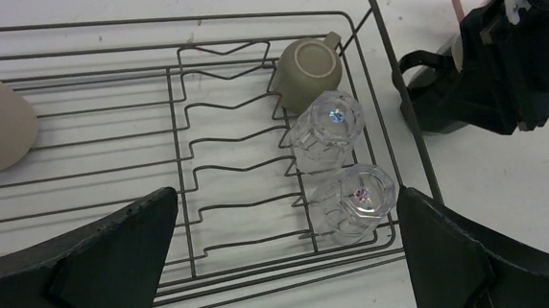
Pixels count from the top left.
Q: If the beige cup tows the olive mug at pixel (311, 72) behind it, which way is the pair heading in the image, right or left?
A. left B. right
A: A. left
Q: Which way does the black mug at pixel (435, 115) slide in the picture if it's pulled toward the beige cup, left or right?
A. right B. left
A: B. left
Q: Which direction, right or left as seen in the image, should the pink mug at pixel (458, 3) be nudged to get it farther from the olive mug at pixel (311, 72)?
A. right B. left
A: A. right
Q: Where should a robot be, left or right of the pink mug at pixel (458, 3), to pull it away from the side edge of the picture it's nearest?
A. left B. right
A: A. left
